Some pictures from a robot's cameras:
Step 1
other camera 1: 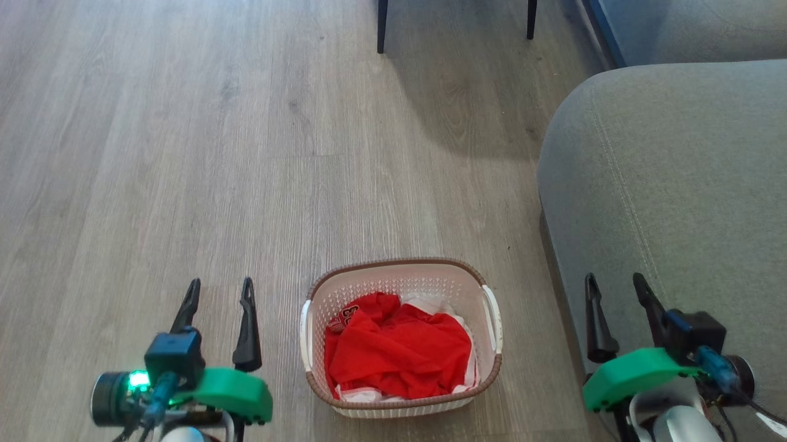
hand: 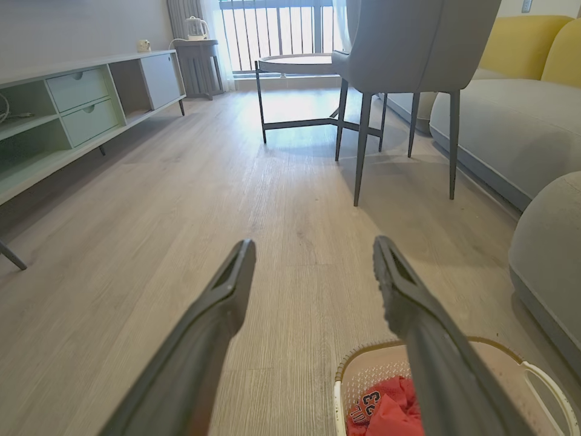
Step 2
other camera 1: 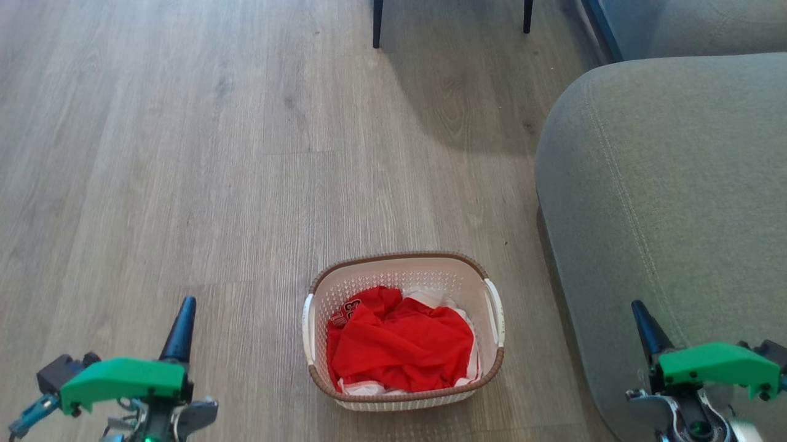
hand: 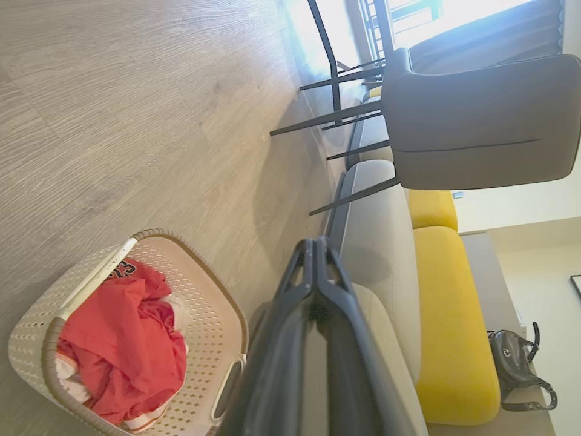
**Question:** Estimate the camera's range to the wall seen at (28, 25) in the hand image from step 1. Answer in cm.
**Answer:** 156 centimetres

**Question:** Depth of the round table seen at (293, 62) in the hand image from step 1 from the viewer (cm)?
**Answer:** 141 centimetres

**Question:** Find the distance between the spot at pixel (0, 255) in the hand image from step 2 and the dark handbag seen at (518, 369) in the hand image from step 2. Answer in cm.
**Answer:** 217 centimetres

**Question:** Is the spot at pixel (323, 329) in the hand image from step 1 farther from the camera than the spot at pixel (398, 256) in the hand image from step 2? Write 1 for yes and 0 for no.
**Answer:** 0

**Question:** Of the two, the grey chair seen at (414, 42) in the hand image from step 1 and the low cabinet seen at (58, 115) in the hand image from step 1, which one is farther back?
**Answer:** The low cabinet

